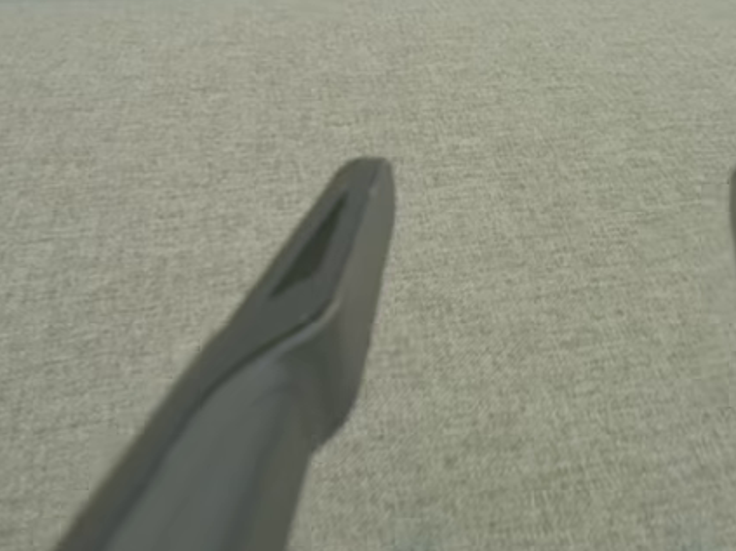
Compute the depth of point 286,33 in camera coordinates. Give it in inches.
approx. 12in
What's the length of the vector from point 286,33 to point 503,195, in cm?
approx. 12cm
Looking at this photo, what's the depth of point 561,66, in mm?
approx. 268mm
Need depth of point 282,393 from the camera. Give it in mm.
approx. 81mm
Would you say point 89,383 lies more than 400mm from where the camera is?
no
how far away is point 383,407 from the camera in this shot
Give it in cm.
approx. 17cm
